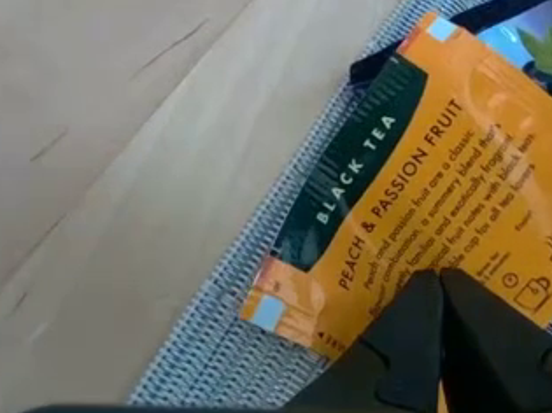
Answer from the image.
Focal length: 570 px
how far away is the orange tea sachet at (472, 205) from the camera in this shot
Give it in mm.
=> 98 mm
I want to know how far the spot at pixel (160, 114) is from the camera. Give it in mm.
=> 96 mm
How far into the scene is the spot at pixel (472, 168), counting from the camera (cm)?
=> 9.8 cm
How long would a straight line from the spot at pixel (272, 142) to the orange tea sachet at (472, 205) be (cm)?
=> 3.7 cm
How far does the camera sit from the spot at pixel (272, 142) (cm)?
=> 10.2 cm
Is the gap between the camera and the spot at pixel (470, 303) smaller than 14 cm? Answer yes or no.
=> yes
